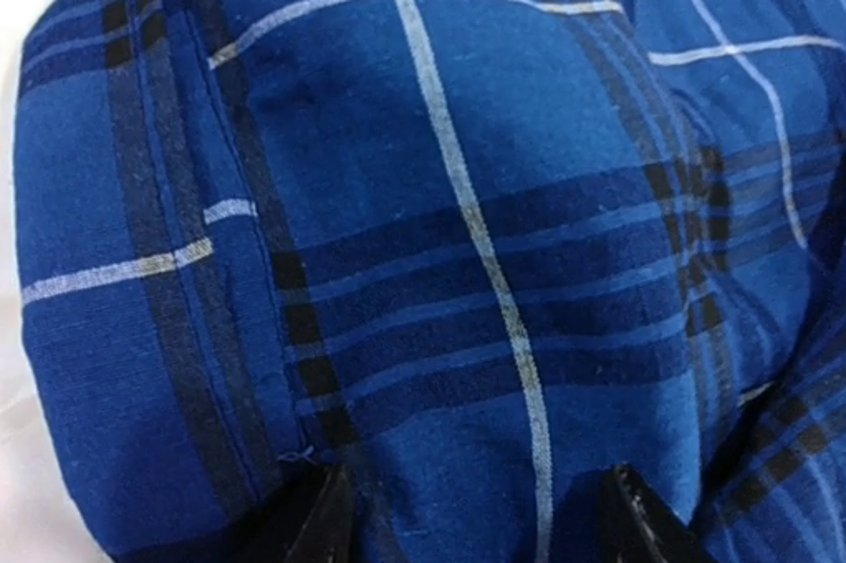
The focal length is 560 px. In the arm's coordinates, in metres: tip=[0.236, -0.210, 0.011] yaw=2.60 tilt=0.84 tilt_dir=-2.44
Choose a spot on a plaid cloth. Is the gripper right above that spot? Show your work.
Plaid cloth: pixel (479, 161)
Going straight down, the gripper lands at: (474, 495)
Offset right in the picture ≈ -0.009 m
Offset up in the picture ≈ 0.054 m
Picture right, in the arm's axes = (cos(yaw), sin(yaw)) = (cos(2.60), sin(2.60)) = (-0.857, 0.516)
Picture up, in the arm's axes = (-sin(yaw), cos(yaw)) = (-0.516, -0.857)
Move = offset right × picture right + offset up × picture up = -0.009 × (-0.857, 0.516) + 0.054 × (-0.516, -0.857) = (-0.020, -0.051) m
Goal = tip + move = (0.236, -0.210) + (-0.020, -0.051) = (0.216, -0.261) m
Distance to move = √((-0.020)² + (-0.051)²) = 0.055 m
Lined up (within 0.02 m)? 0.055 ≥ 0.02, so no
